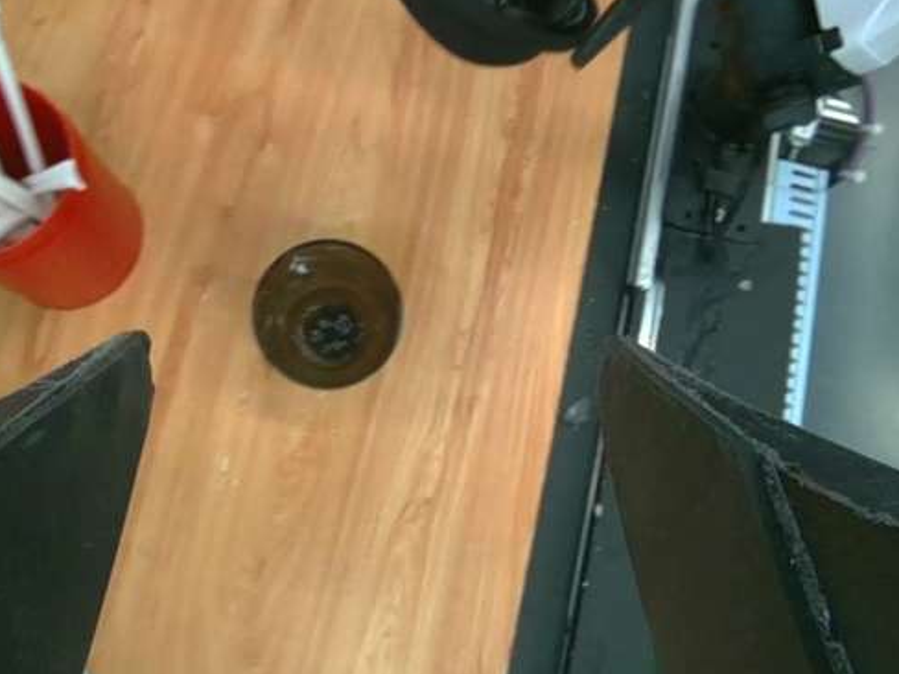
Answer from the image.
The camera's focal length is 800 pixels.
| the cup left-right relation to gripper | Left. |
| the cup forward distance from tips along the approach axis | 21.3 centimeters. |
